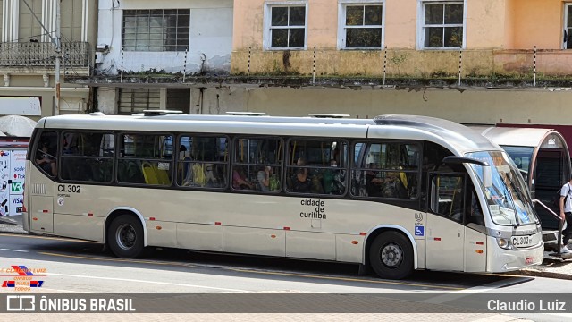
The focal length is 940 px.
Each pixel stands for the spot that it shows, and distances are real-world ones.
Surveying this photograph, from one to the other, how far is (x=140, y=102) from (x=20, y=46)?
16.6 ft

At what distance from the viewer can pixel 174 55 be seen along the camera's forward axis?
32156 mm

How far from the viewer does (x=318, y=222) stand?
17.0 meters

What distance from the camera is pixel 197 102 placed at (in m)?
31.7

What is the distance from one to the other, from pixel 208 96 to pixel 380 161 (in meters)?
15.6

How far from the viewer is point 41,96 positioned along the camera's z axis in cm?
3378

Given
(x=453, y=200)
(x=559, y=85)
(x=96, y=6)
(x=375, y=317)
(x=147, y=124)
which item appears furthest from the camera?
(x=96, y=6)

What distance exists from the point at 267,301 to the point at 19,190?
16.1 meters

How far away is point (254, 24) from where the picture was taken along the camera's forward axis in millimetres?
29922

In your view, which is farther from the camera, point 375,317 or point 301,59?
point 301,59

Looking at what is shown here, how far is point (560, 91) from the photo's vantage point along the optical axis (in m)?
26.4

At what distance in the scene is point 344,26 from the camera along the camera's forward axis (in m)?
28.9

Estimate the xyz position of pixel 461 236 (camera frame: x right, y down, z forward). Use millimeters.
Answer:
(2937, 1263, 15781)

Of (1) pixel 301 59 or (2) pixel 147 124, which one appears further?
(1) pixel 301 59

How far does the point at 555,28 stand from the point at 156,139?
1387 centimetres

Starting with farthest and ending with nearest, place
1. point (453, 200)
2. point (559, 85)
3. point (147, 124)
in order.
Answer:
point (559, 85)
point (147, 124)
point (453, 200)

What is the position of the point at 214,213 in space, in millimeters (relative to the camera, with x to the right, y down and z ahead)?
(-1359, 1000, 18047)

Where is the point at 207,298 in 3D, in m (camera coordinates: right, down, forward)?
(-1.05, 1.85, 12.72)

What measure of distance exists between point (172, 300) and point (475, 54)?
671 inches

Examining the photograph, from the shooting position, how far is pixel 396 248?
16469mm

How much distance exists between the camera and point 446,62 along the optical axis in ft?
90.2

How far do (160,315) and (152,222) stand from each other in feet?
25.7

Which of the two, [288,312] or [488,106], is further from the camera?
[488,106]
